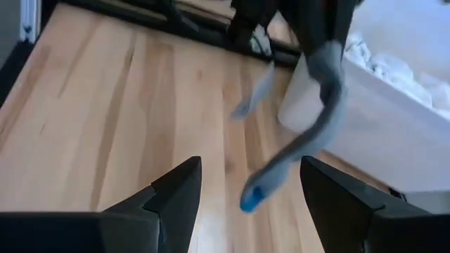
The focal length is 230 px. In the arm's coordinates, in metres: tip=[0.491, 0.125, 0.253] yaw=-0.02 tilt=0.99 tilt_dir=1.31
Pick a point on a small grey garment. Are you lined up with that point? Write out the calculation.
Small grey garment: pixel (246, 107)
Where the gripper would land if it went straight down: (169, 238)
Error right in the image ≈ 0.118 m
Error up in the image ≈ 0.250 m
Image right, in the arm's axes = (cos(yaw), sin(yaw)) = (cos(-0.02), sin(-0.02)) = (1.000, -0.020)
Image up, in the arm's axes = (-sin(yaw), cos(yaw)) = (0.020, 1.000)
Move = error right × image right + error up × image up = 0.118 × (1.000, -0.020) + 0.250 × (0.020, 1.000) = (0.123, 0.248) m
New position = tip + move = (0.491, 0.125) + (0.123, 0.248) = (0.614, 0.373) m
Length of the move = √(0.123² + 0.248²) = 0.277 m
Lined up (within 0.02 m)? 0.277 ≥ 0.02, so no
